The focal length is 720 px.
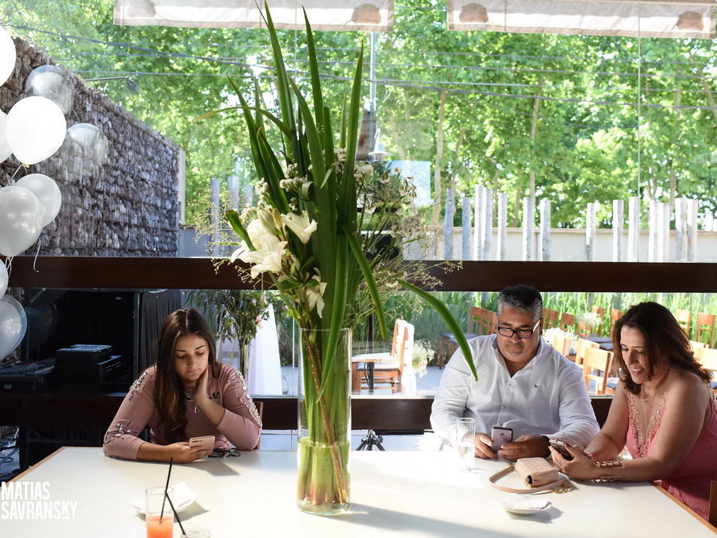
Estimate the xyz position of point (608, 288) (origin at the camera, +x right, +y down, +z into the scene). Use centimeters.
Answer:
(123, 10, 357)

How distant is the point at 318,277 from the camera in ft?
5.70

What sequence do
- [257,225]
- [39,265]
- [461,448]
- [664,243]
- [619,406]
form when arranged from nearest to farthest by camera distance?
1. [257,225]
2. [461,448]
3. [619,406]
4. [39,265]
5. [664,243]

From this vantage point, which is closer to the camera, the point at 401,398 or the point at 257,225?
the point at 257,225

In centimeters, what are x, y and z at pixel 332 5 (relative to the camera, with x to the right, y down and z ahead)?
(-15, -155, 425)

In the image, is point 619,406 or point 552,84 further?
point 552,84

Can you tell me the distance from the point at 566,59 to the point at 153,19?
2.46 m

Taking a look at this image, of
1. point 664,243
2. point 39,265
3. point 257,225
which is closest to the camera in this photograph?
point 257,225

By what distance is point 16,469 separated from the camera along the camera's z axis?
4.02 meters

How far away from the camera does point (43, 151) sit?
11.7 feet

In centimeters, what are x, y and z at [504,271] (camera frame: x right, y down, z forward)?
(71, 1, 353)

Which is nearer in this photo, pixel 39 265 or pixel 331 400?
pixel 331 400

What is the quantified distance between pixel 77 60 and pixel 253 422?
282cm

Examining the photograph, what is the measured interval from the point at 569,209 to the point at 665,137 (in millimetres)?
772

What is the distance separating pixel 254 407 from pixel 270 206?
108cm

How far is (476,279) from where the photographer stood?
3.52 metres

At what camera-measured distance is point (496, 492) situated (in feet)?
6.50

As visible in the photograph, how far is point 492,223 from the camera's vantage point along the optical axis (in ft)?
13.6

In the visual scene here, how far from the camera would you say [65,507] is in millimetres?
1825

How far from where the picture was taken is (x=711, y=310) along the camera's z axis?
381 centimetres

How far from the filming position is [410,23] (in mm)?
4274

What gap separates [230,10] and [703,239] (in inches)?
121

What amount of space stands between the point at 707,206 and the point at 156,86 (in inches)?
131
